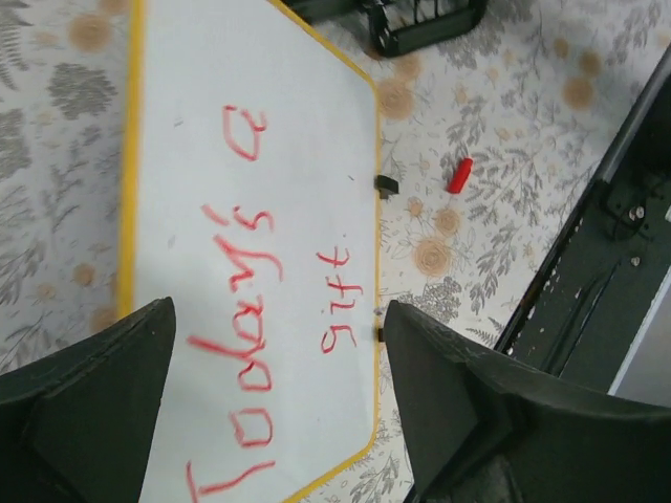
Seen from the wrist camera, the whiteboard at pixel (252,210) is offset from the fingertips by 2 centimetres to the left.
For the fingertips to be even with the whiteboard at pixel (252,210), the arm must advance 12 centimetres.
